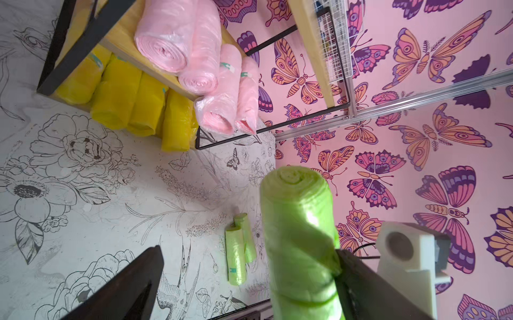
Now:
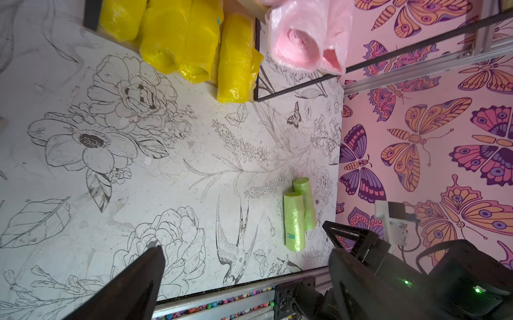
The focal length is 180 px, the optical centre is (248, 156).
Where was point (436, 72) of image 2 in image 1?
[332, 127]
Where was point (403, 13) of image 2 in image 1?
[304, 89]
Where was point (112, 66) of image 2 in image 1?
[60, 123]
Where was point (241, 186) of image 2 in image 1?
[183, 225]
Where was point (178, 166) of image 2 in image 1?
[119, 211]
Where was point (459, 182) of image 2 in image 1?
[355, 206]
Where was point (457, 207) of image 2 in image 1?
[356, 226]
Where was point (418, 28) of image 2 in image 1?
[316, 99]
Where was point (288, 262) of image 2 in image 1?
[232, 299]
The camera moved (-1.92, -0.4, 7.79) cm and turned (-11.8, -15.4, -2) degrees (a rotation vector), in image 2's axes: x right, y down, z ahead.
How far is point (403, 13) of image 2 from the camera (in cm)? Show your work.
In image 1: (304, 89)
Lens distortion: small, but non-square pixels can throw off triangulation
Depth by eye: about 54.1 cm
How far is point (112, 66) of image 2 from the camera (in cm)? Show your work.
In image 1: (60, 123)
Lens distortion: small
With the camera's turn undone = (60, 123) rotated by (11.8, 15.4, 2) degrees = (135, 89)
Shift in x = 135 - 112 = 23 px
Pixels from centre = 135 - 248 = -113 px
Depth = (focal length * move right - pixels from centre * move ahead) / shift = (180 * (-1.92) - (-113) * 7.79) / 23 = (-345.6 - (-880.27)) / 23 = 534.67 / 23 = 23.2 cm
